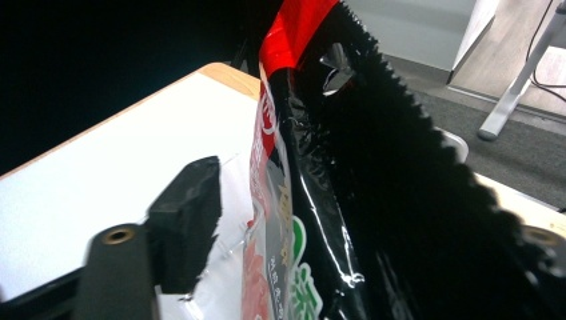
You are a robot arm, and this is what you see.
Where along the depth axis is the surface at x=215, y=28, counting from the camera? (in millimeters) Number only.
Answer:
1150
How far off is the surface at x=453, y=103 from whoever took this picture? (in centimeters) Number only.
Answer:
133.6
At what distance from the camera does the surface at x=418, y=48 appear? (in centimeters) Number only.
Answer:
143.6
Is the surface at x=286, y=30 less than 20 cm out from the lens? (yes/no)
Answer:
Yes
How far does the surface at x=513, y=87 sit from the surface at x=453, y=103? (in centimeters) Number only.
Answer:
25.8
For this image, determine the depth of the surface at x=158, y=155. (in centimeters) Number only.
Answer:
36.9
